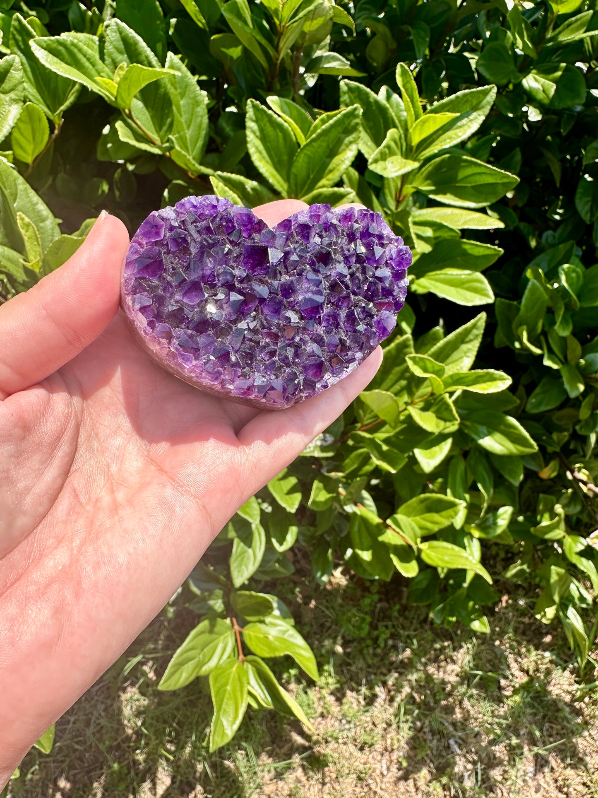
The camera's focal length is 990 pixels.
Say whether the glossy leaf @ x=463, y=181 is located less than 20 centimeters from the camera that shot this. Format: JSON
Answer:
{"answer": false}
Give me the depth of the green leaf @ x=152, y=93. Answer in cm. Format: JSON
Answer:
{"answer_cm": 51.6}
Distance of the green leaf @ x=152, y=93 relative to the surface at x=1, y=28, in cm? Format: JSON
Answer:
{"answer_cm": 8.8}
